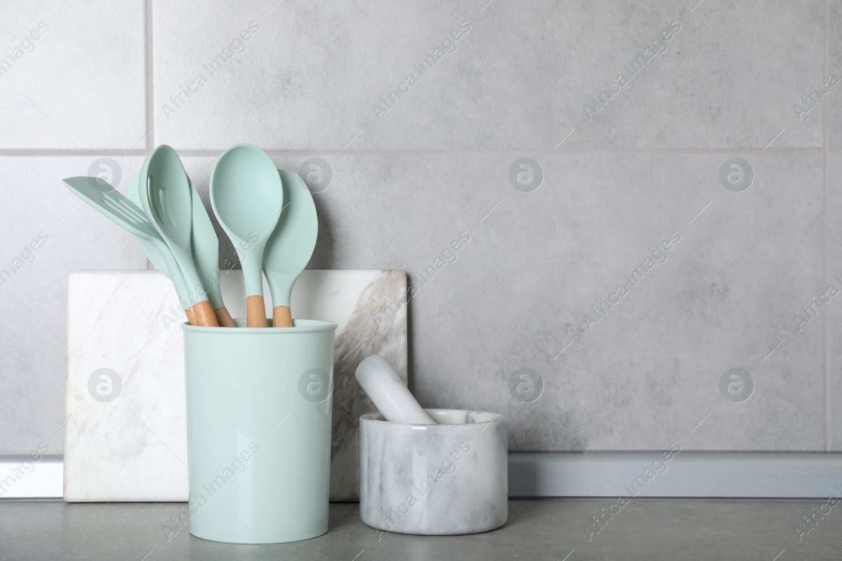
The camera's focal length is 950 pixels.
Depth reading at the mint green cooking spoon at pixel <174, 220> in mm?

840 millimeters.

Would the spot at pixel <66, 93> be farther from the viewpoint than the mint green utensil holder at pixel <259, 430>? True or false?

True.

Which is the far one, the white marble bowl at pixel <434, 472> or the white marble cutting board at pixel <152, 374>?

The white marble cutting board.

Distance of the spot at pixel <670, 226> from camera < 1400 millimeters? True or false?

True.

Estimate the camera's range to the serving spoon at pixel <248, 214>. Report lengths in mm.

845 millimeters.

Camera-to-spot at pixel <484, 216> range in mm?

917 millimeters.

